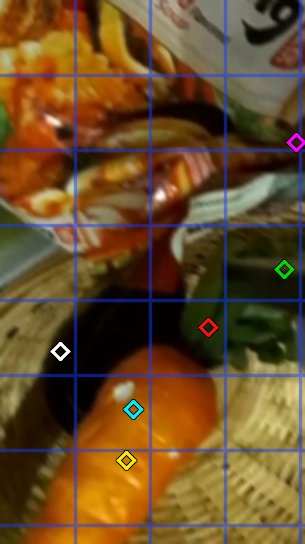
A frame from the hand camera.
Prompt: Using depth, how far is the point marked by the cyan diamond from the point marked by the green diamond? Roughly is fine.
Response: Approx. 135 mm.

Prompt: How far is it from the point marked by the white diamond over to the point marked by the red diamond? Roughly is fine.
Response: Approx. 59 mm.

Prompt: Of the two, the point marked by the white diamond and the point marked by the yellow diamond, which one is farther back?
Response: The point marked by the white diamond.

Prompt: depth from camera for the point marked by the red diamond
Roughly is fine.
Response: Approx. 277 mm.

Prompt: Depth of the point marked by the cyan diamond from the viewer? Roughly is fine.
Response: Approx. 256 mm.

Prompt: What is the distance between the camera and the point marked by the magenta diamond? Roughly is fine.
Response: Approx. 205 mm.

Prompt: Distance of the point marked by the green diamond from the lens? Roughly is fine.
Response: Approx. 132 mm.

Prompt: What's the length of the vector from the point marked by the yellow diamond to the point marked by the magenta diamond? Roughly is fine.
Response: Approx. 116 mm.

